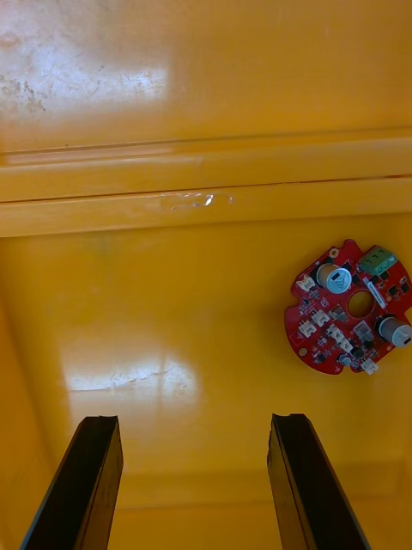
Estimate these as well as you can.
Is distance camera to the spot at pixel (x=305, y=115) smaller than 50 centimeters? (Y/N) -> Y
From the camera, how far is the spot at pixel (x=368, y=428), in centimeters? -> Depth: 26.9 centimeters.
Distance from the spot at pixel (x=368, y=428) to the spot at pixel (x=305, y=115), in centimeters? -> Estimated: 24.3 centimeters.
